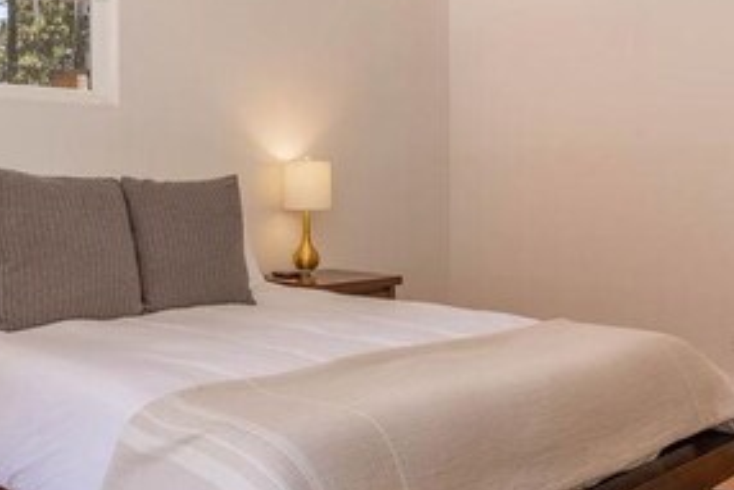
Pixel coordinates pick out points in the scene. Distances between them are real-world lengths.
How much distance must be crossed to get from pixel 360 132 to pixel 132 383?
10.7 feet

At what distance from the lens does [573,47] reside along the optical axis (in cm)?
506

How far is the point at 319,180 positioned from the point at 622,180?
5.53 ft

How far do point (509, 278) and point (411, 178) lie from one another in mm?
830

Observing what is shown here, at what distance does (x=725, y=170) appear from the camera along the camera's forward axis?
4.59 m

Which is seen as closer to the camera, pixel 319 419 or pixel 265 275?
pixel 319 419

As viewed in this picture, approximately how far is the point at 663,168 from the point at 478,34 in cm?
140

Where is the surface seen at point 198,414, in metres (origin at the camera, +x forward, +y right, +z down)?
(1.72, -0.33, 0.33)

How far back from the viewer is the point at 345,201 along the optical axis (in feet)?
16.3

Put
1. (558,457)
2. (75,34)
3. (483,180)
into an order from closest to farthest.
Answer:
(558,457) → (75,34) → (483,180)

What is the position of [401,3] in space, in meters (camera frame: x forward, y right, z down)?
(5.22, 0.19, -1.42)

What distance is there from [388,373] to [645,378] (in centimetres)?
78

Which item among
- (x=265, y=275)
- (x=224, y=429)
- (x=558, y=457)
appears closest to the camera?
(x=224, y=429)

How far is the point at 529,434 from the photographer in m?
2.02

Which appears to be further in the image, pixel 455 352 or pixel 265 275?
pixel 265 275

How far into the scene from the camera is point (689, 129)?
4.69 metres

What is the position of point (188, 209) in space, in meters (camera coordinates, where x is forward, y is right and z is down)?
(3.35, -0.69, -0.14)

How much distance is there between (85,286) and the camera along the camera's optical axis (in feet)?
9.37

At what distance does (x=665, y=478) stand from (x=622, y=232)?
2669 millimetres

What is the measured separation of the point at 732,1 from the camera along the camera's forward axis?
14.8 ft

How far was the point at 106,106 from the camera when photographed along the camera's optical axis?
146 inches

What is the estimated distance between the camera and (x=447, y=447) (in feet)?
5.95

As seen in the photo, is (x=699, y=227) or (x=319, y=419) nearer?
(x=319, y=419)
